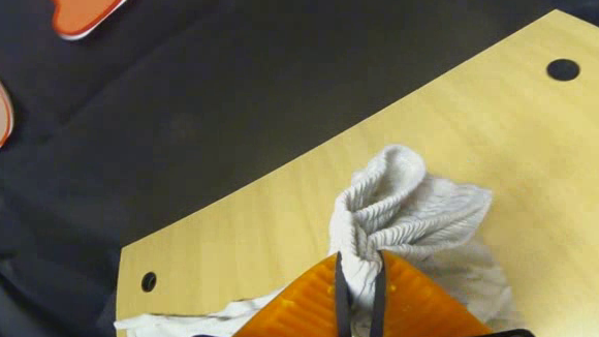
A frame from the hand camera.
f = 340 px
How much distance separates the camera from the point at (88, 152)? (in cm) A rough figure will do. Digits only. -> 50
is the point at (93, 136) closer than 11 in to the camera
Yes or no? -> no
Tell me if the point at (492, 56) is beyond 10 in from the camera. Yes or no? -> yes
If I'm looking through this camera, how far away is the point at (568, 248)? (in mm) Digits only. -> 273
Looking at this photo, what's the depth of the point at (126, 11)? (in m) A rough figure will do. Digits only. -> 0.33
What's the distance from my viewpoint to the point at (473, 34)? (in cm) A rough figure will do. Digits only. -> 49
